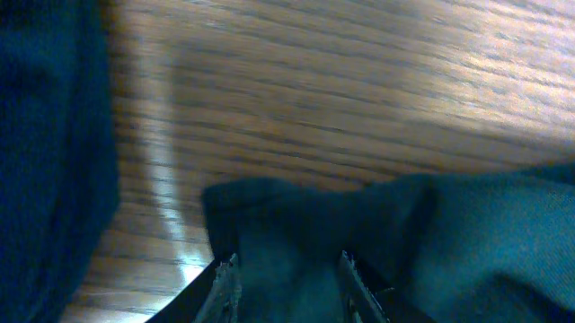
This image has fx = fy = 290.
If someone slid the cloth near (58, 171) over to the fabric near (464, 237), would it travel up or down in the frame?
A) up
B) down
B

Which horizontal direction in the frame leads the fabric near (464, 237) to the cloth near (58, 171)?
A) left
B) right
A

